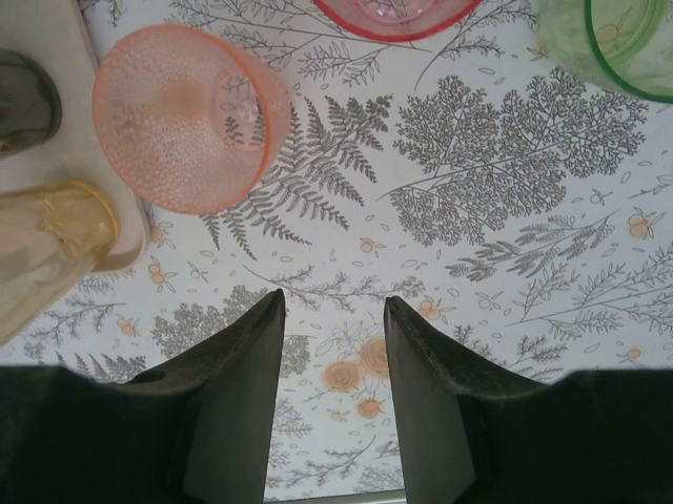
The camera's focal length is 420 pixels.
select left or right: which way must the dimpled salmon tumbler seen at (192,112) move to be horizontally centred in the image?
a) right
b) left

a) right

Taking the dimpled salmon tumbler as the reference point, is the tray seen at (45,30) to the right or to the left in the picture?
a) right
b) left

b) left

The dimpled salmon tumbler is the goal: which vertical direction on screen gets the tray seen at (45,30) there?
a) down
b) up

a) down

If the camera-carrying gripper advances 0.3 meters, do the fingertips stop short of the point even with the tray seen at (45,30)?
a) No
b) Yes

a) No

